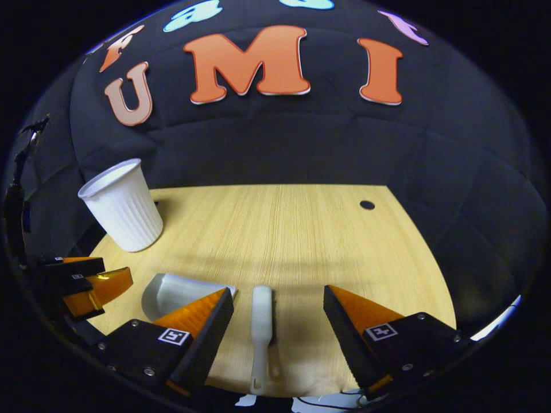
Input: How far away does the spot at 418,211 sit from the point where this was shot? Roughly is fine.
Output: around 24 in
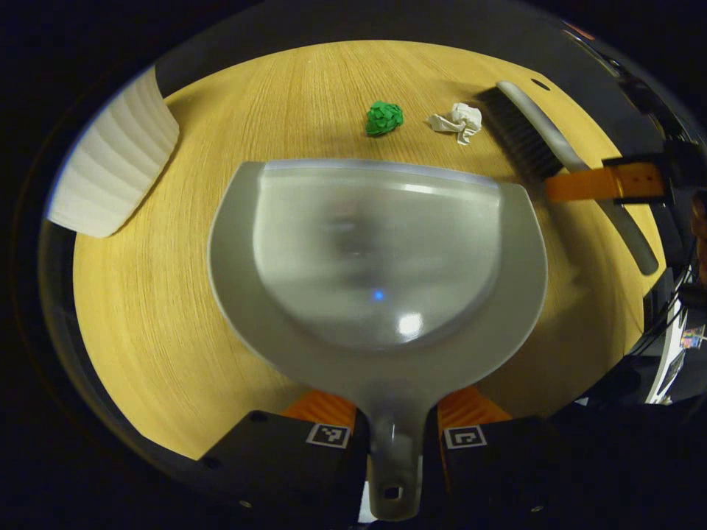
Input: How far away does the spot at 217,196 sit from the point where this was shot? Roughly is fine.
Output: around 6 in
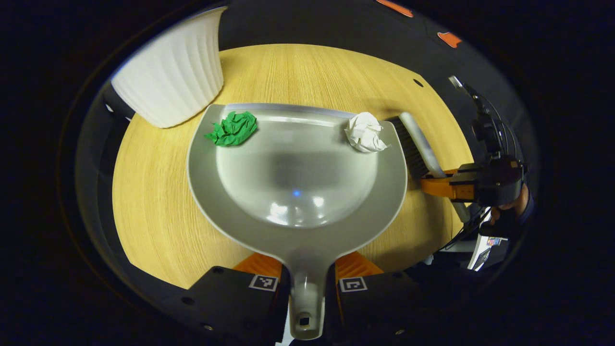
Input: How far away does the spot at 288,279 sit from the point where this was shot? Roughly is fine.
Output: around 3 in
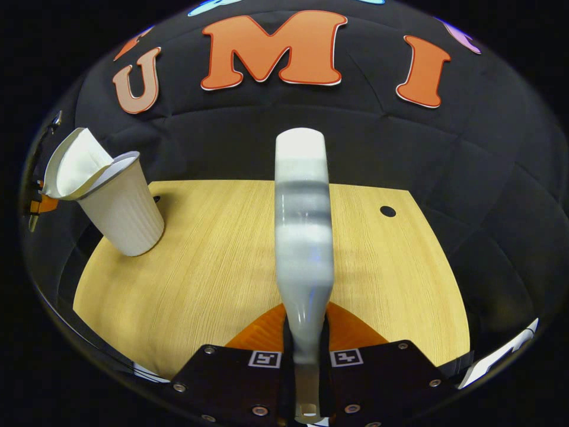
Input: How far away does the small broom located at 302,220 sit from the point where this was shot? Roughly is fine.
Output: around 4 in
